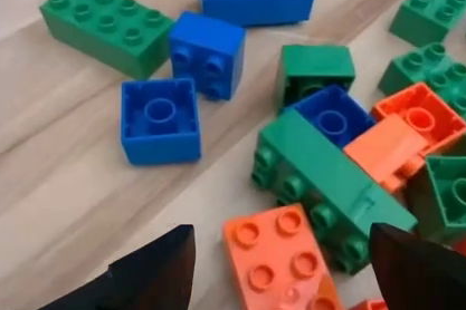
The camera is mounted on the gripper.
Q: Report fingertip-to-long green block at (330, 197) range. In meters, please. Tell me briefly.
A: 0.029 m in a straight line.
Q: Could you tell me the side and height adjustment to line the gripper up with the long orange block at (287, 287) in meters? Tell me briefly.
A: Approximately 0.002 m to the right and 0.022 m down.
